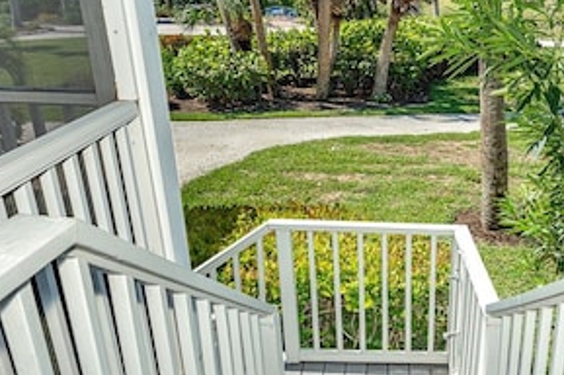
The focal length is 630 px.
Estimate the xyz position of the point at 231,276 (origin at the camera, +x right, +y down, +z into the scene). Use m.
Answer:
(-0.32, 0.60, 4.34)

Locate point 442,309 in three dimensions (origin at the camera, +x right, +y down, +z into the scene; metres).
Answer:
(1.09, 0.83, 4.13)

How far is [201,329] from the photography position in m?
1.63

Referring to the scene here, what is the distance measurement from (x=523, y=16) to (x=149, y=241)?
1471mm

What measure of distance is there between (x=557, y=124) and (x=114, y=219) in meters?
1.37

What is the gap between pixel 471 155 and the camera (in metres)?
9.31

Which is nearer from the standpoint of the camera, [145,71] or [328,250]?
[145,71]

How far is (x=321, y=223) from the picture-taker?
356 centimetres

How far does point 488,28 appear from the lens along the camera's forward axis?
65.6 inches

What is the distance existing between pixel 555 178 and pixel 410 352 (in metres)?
2.19

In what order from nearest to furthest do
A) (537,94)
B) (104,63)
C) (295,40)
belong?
(537,94)
(104,63)
(295,40)

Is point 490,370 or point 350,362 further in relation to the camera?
point 350,362

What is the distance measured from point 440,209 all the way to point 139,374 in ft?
20.5

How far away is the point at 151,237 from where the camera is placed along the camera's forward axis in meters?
2.37

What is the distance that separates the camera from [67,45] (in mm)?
1979

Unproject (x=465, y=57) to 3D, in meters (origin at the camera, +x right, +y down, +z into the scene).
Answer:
(0.54, -0.38, 1.81)

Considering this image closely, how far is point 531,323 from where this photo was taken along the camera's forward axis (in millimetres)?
1709

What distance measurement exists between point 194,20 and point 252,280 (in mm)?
13318

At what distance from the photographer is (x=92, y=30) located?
211 centimetres

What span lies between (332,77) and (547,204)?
42.3ft

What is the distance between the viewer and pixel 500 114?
5811 mm

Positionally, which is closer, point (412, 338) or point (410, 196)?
point (412, 338)

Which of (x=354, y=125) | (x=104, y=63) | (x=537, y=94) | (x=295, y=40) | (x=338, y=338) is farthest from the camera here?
(x=295, y=40)
